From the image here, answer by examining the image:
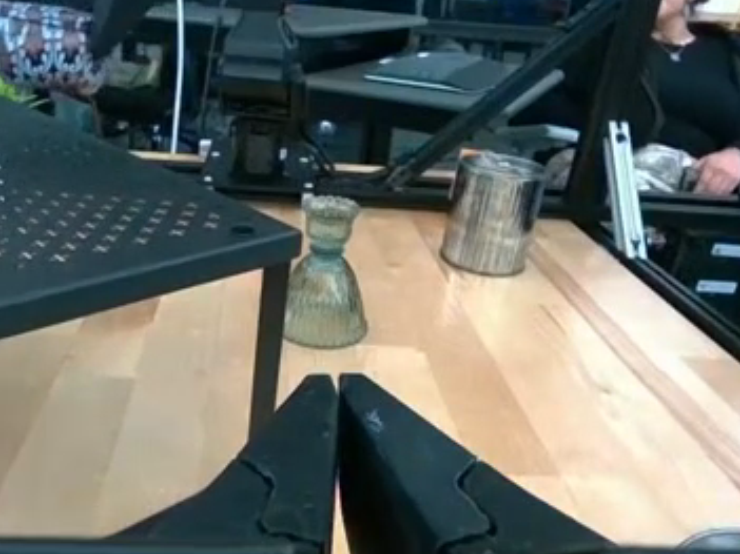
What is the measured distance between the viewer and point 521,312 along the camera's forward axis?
557mm

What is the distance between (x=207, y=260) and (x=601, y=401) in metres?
0.305

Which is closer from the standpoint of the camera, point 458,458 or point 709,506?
point 458,458

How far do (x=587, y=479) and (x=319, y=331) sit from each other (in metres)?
0.184

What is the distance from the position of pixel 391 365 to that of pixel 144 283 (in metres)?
0.255

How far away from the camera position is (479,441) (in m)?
0.390

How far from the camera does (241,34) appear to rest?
656 mm

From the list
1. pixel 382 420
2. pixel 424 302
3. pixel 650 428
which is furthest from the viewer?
pixel 424 302

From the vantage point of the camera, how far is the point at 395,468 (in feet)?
0.241

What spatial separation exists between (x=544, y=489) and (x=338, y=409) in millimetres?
298

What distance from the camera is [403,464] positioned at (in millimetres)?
74

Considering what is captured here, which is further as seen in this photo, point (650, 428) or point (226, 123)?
point (226, 123)

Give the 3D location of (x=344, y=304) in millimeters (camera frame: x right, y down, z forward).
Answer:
(-19, 19, 470)

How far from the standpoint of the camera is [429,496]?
68mm

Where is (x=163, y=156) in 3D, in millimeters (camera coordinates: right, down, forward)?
(-257, -149, 821)

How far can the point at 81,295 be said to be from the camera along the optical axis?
0.671ft

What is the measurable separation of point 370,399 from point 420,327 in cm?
41.6

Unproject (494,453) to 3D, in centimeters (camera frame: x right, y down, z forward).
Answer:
(6.5, 9.6, 38.1)

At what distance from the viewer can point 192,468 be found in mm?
332

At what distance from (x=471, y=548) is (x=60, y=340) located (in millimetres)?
420

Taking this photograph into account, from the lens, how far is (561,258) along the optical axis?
2.262 ft

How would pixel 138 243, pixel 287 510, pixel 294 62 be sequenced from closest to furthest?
pixel 287 510 < pixel 138 243 < pixel 294 62

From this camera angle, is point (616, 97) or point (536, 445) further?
point (616, 97)
